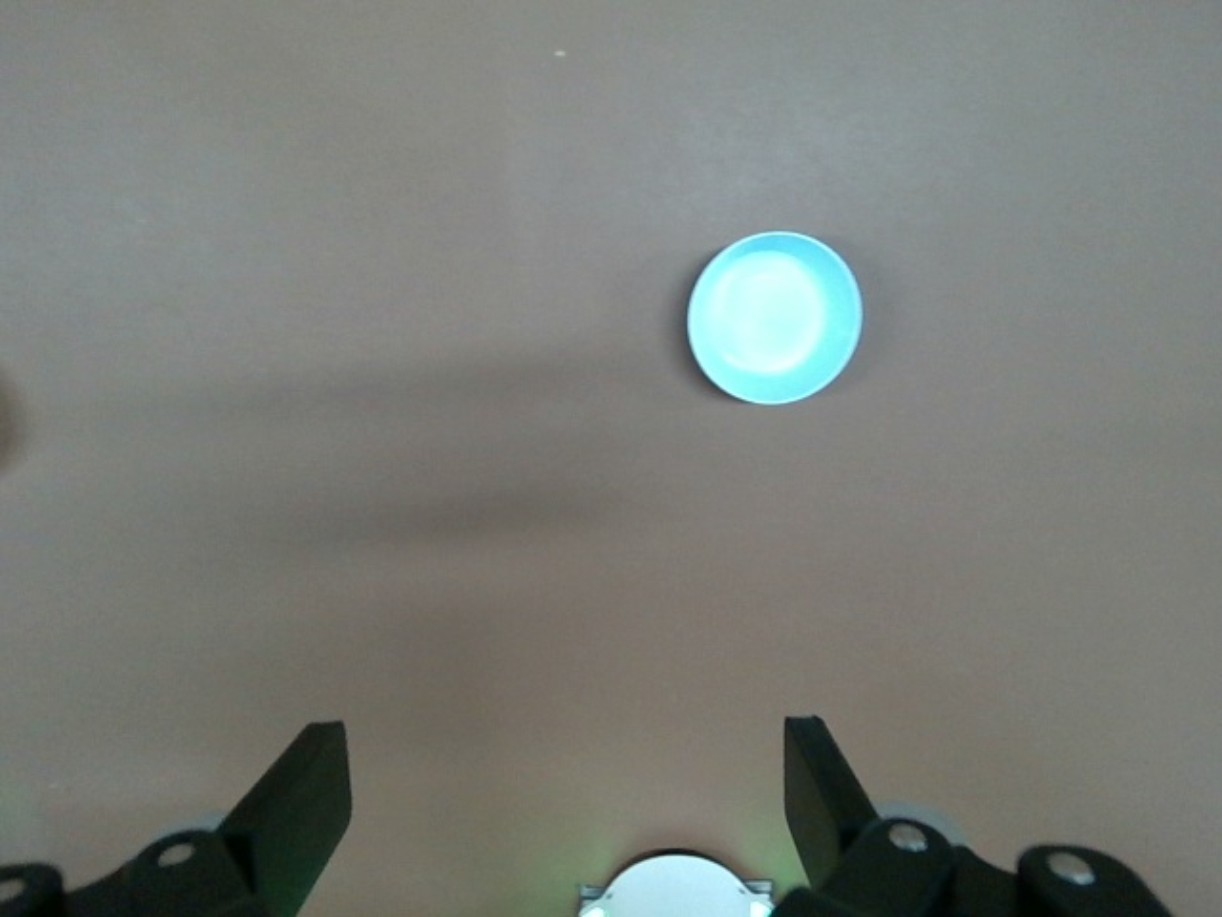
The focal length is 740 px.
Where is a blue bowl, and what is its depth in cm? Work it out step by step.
Pixel: (774, 310)
Opposite edges: (688, 318), (862, 318)
Span in pixels = 862 - 688 = 174 px
Physical span ≈ 12.4 cm
Depth = focal length * physical span / span in pixels = 740 * 12.4 / 174 = 52.7 cm
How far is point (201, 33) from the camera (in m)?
0.514
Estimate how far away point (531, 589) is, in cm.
62.6
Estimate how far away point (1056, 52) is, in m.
0.496
